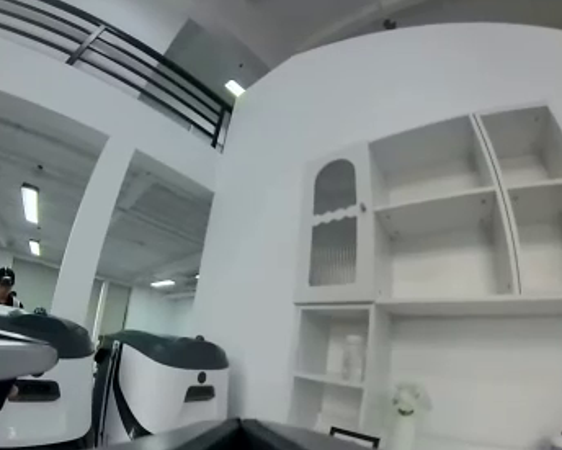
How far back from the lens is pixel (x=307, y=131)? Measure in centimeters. 173.5 cm.
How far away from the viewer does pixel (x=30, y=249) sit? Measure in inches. 150.7 in.
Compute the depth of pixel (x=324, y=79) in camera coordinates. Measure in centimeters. 189.6 cm.
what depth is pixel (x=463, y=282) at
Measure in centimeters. 79.4 cm.
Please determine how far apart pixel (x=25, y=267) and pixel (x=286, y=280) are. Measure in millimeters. 6668 mm.
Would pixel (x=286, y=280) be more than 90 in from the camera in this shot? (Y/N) N.
